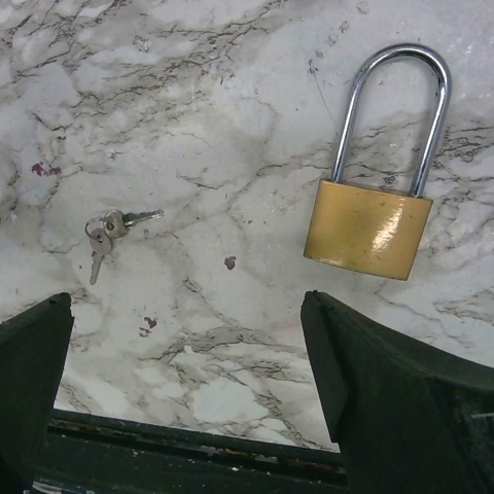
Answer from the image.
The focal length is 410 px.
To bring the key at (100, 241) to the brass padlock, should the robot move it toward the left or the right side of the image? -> right
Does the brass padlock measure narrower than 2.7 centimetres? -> No
